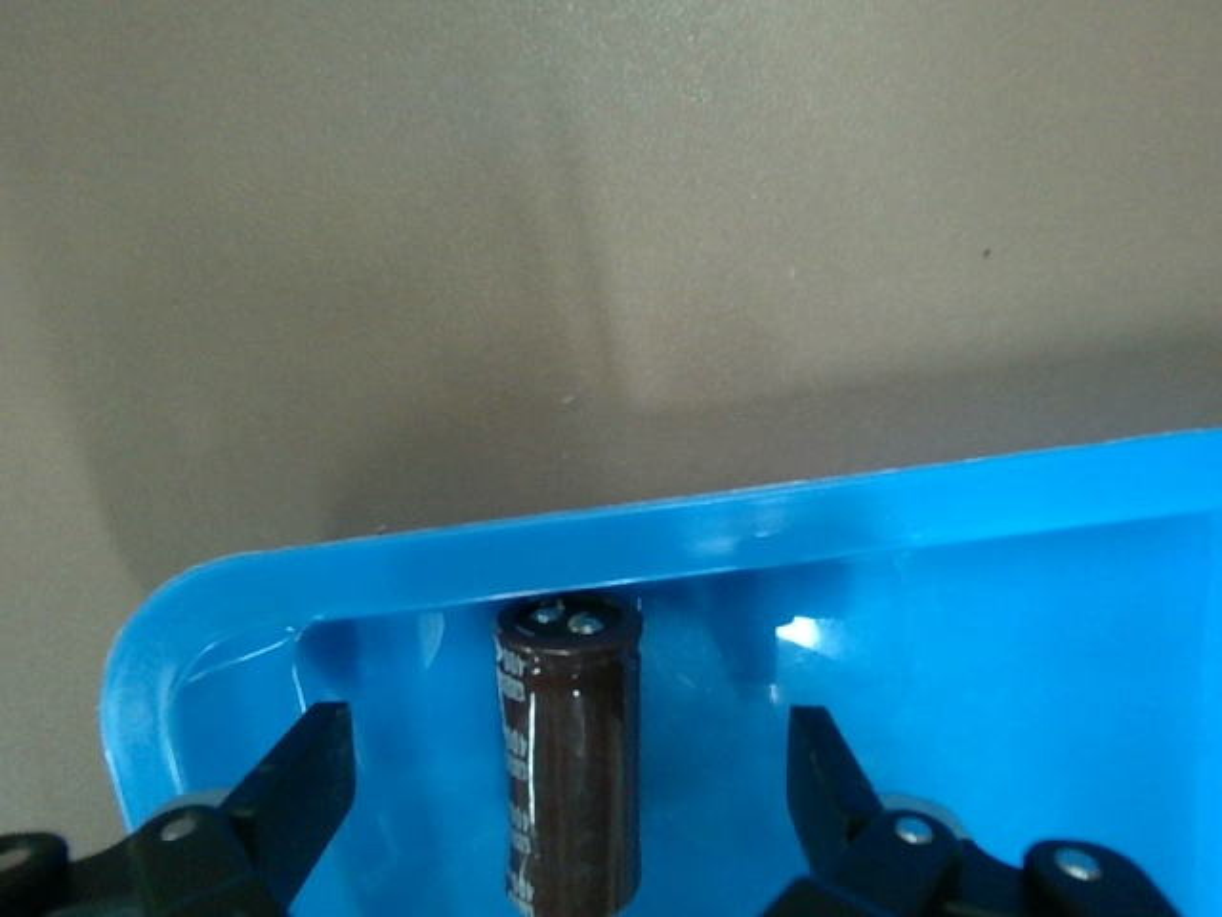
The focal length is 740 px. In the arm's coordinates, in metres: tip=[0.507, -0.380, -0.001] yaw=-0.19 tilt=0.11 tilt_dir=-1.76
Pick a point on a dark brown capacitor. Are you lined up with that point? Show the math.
Dark brown capacitor: at (566, 650)
Going straight down, the gripper lands at: (570, 746)
Error right in the picture ≈ 0.001 m
Error up in the picture ≈ 0.033 m
Picture right, in the arm's axes = (cos(yaw), sin(yaw)) = (cos(-0.19), sin(-0.19)) = (0.982, -0.189)
Picture up, in the arm's axes = (-sin(yaw), cos(yaw)) = (0.189, 0.982)
Move = error right × picture right + error up × picture up = 0.001 × (0.982, -0.189) + 0.033 × (0.189, 0.982) = (0.007, 0.032) m
New position = tip + move = (0.507, -0.380) + (0.007, 0.032) = (0.514, -0.348) m
Length of the move = √(0.007² + 0.032²) = 0.033 m
Lined up (within 0.02 m)? 0.033 ≥ 0.02, so no
